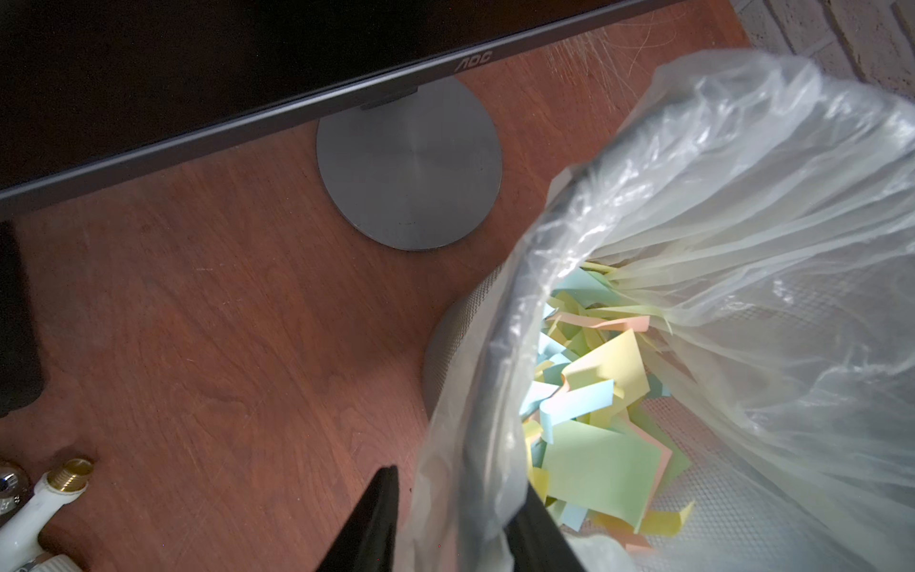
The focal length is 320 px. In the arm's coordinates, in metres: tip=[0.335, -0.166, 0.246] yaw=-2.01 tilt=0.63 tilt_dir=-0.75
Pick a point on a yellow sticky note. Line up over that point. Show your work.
Yellow sticky note: pixel (615, 362)
Going straight down, the gripper lands at: (453, 470)
Error right in the image ≈ 0.138 m
Error up in the image ≈ 0.019 m
Image right, in the arm's axes = (cos(yaw), sin(yaw)) = (cos(-2.01), sin(-2.01)) = (-0.425, -0.905)
Image up, in the arm's axes = (-sin(yaw), cos(yaw)) = (0.905, -0.425)
Move = error right × image right + error up × image up = 0.138 × (-0.425, -0.905) + 0.019 × (0.905, -0.425) = (-0.041, -0.133) m
New position = tip + move = (0.335, -0.166) + (-0.041, -0.133) = (0.294, -0.299) m
Length of the move = √((-0.041)² + (-0.133)²) = 0.139 m
Lined up before the move (within 0.02 m)? 0.139 ≥ 0.02, so no
